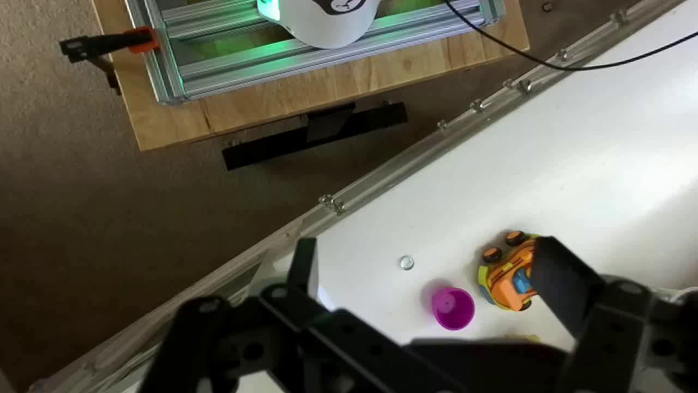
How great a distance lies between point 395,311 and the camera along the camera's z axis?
0.59 metres

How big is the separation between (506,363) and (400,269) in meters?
0.50

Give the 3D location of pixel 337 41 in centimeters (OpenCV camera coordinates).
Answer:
(-1.5, -17.8, 45.4)

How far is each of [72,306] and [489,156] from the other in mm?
1507

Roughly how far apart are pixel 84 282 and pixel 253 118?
1.31 metres

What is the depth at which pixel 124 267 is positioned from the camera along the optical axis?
4.700 ft

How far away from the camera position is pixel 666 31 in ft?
2.00

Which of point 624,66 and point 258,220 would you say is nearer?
point 624,66

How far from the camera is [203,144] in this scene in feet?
4.79

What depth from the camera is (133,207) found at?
56.51 inches

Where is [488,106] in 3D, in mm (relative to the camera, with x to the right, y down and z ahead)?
(221, -148, 640)

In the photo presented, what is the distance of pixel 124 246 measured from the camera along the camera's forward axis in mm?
1433

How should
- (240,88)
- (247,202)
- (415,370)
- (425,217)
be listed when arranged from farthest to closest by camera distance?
(247,202), (425,217), (240,88), (415,370)

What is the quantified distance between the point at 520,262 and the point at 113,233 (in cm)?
139.1

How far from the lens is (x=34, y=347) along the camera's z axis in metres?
1.40

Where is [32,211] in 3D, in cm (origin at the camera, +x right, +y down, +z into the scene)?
(-110.5, 4.3, 139.3)

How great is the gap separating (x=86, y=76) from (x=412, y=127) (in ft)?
3.87

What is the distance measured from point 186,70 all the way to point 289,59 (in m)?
0.12

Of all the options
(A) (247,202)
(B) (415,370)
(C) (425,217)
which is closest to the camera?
(B) (415,370)

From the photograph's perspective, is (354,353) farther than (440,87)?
No

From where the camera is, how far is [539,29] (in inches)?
63.15

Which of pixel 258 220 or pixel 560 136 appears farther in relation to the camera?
pixel 258 220

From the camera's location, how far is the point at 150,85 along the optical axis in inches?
18.21
